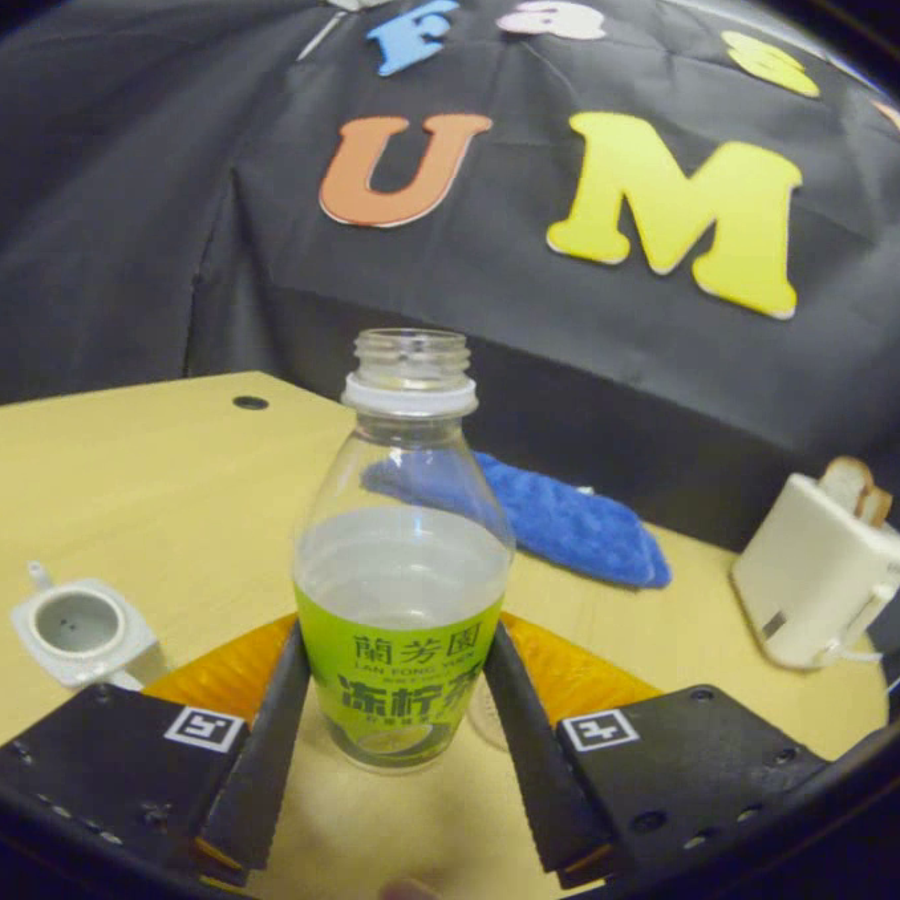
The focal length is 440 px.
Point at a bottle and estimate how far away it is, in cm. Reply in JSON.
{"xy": [404, 543], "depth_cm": 9.5}
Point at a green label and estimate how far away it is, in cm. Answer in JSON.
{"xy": [397, 676], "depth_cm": 10.1}
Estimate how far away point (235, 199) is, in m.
0.657
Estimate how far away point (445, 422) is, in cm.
9.5
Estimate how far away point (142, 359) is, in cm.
81.7
